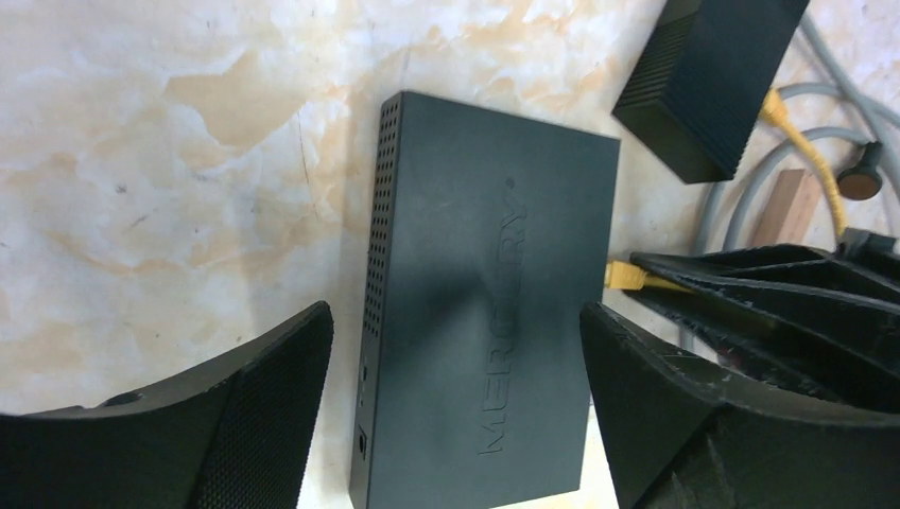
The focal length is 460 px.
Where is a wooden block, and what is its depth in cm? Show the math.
Location: (789, 211)
Opposite edges: (768, 203), (809, 221)
Span in pixels = sqrt((809 - 768)^2 + (221 - 203)^2) = 45 px
Physical span ≈ 2.7 cm
Distance = focal length * physical span / span in pixels = 460 * 2.7 / 45 = 27.6 cm
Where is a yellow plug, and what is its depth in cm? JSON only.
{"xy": [626, 276], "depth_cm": 21.3}
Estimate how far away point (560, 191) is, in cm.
18.5
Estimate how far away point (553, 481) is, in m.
0.20
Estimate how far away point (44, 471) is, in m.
0.05
